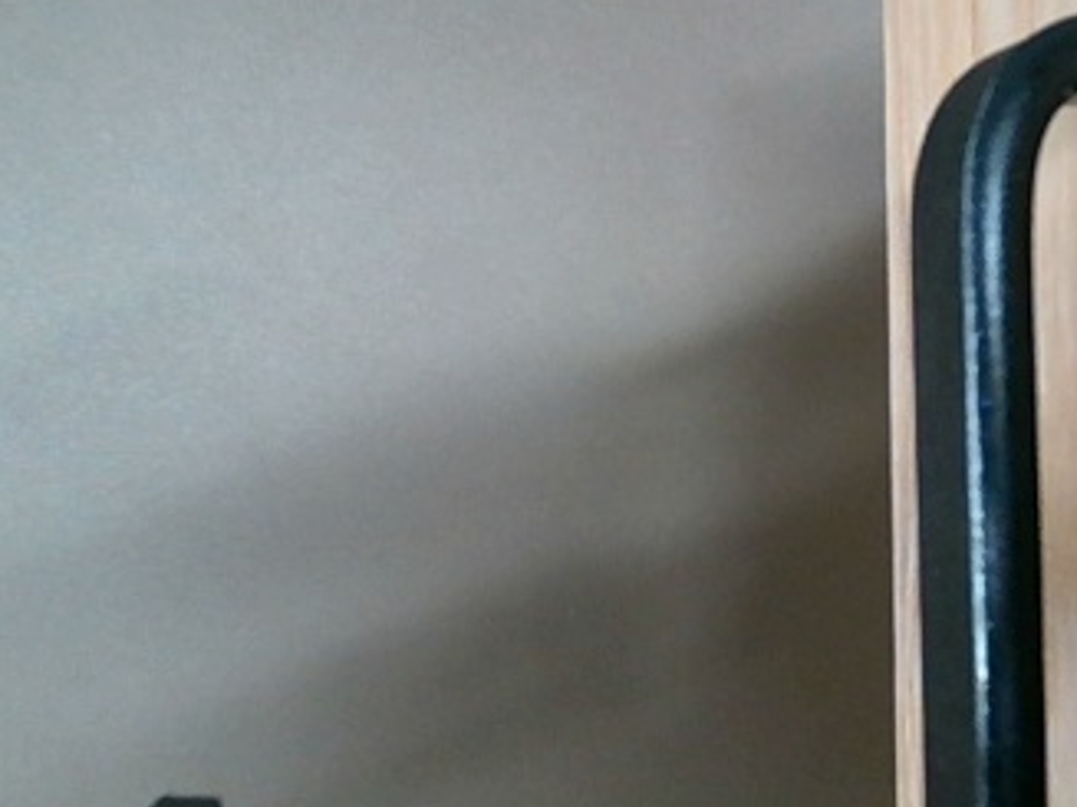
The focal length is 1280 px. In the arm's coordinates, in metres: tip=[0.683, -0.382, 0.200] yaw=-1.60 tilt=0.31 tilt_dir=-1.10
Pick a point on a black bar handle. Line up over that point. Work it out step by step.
Black bar handle: pixel (979, 594)
Going straight down, the gripper lands at: (445, 524)
Error right in the image: about 0.022 m
Error up in the image: about 0.032 m (as if seen from straight overhead; perspective puts the point's pixel below the landing spot)
Image right, in the arm's axes = (cos(yaw), sin(yaw)) = (cos(-1.60), sin(-1.60)) = (-0.029, -1.000)
Image up, in the arm's axes = (-sin(yaw), cos(yaw)) = (1.000, -0.029)
Move = error right * image right + error up * image up = 0.022 * (-0.029, -1.000) + 0.032 * (1.000, -0.029) = (0.031, -0.023) m
New position = tip + move = (0.683, -0.382) + (0.031, -0.023) = (0.714, -0.405) m
Length of the move = sqrt(0.031^2 + (-0.023)^2) = 0.039 m
Already lined up (within 0.02 m)? 0.039 >= 0.02, so no
